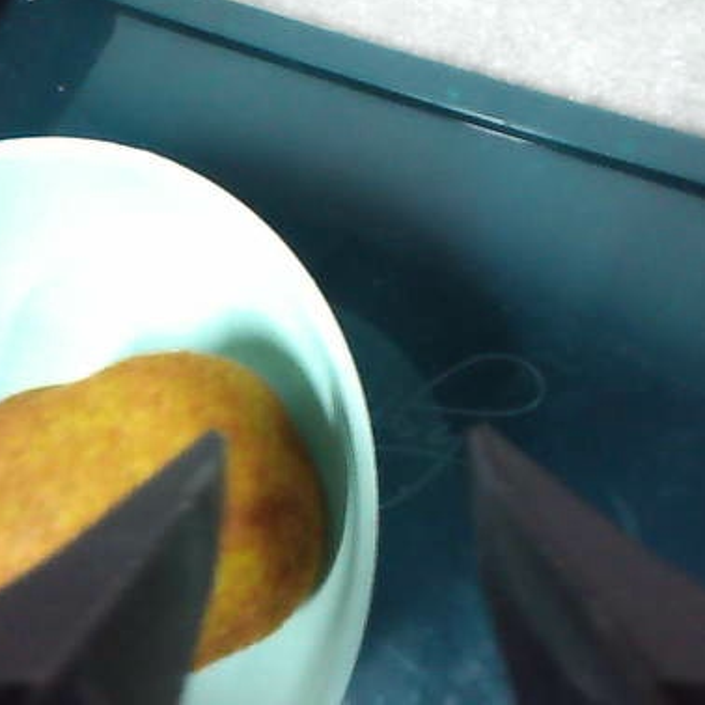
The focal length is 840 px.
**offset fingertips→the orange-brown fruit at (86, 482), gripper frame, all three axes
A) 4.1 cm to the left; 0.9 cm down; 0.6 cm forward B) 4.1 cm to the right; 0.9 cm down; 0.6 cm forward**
A) 4.1 cm to the left; 0.9 cm down; 0.6 cm forward

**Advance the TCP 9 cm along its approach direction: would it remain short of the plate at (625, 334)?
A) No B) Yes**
A) No

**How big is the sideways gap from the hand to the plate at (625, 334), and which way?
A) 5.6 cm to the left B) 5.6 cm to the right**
B) 5.6 cm to the right

